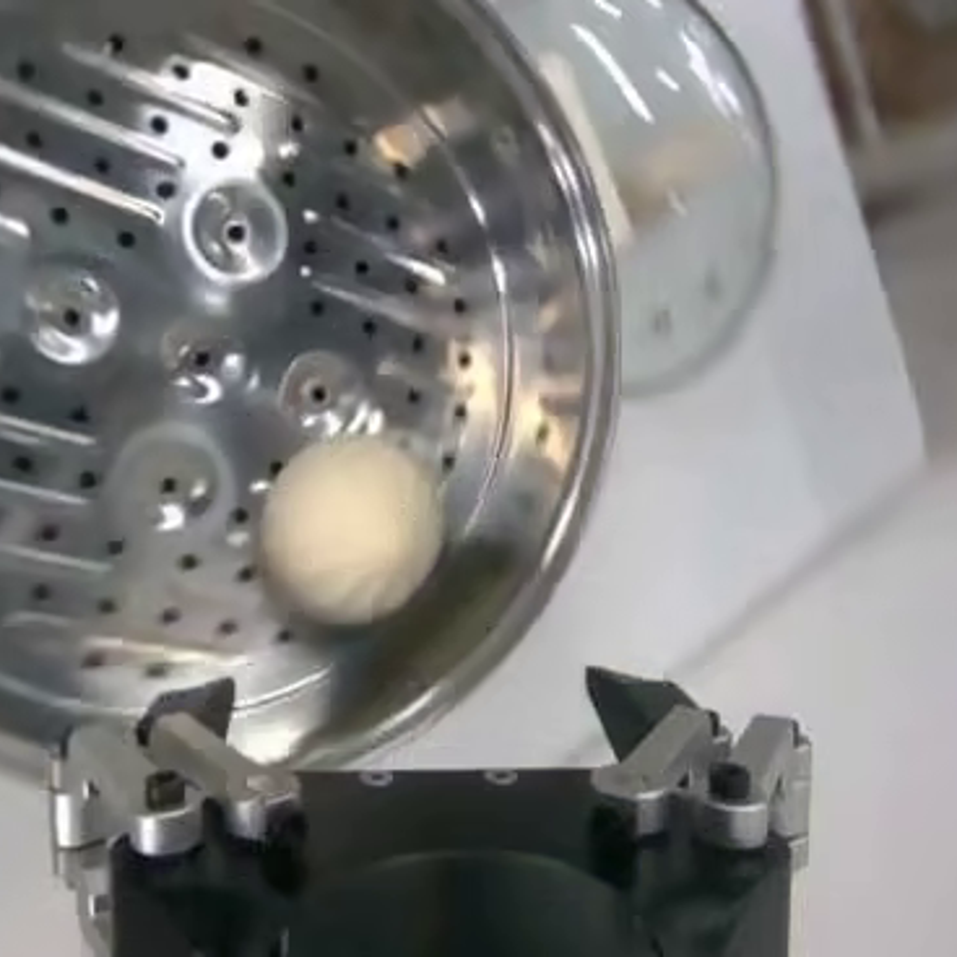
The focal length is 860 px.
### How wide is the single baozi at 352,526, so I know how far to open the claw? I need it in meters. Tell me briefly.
Edge to edge, the single baozi at 352,526 spans 0.071 m.

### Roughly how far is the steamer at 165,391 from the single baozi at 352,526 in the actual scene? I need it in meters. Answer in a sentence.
In the real scene, the steamer at 165,391 and the single baozi at 352,526 are separated by 0.090 m, point to point.

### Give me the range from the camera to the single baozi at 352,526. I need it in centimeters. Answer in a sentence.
The range from the camera to the single baozi at 352,526 is 32.8 cm.

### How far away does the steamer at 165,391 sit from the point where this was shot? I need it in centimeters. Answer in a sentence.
The distance from the camera to the steamer at 165,391 is 33.2 cm.

